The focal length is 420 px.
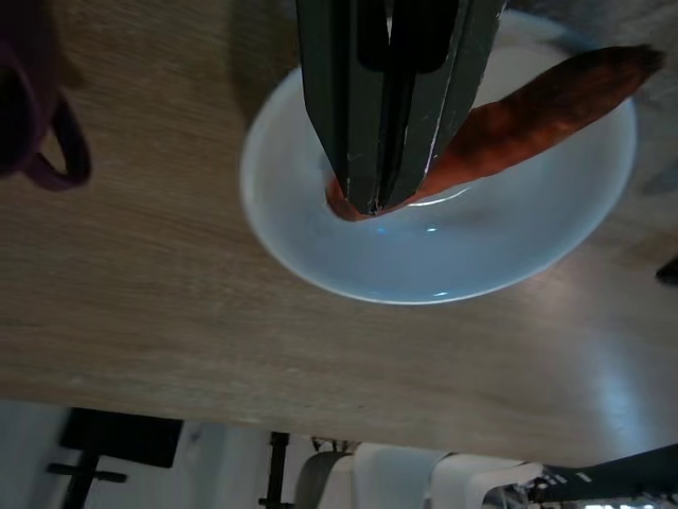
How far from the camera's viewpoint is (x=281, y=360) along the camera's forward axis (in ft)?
1.365

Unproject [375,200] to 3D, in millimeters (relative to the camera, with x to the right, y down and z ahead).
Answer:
(8, -14, 98)

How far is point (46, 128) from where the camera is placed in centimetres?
14.1

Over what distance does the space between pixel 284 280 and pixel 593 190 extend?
0.662 ft

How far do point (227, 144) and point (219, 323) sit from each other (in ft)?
0.627

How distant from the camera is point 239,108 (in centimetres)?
19.7

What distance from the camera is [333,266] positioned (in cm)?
22.1

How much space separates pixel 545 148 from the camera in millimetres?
142

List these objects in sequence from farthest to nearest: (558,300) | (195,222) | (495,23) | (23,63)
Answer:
(558,300), (195,222), (23,63), (495,23)

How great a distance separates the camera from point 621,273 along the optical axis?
293 millimetres

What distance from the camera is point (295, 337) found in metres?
0.379

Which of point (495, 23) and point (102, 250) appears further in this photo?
point (102, 250)

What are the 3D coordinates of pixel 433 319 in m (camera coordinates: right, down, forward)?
(0.076, 0.048, 0.350)

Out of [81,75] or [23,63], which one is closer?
[23,63]

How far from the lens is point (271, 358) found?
1.359 feet

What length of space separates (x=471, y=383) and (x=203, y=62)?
1.323 ft

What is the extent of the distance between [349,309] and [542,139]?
0.735 feet

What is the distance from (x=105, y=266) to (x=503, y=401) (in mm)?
442

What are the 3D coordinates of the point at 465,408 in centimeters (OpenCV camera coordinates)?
(15.3, 18.2, 52.1)

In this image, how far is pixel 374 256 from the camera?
0.752ft

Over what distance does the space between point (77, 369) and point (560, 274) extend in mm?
469

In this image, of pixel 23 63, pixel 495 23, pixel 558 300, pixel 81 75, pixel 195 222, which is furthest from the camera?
pixel 558 300
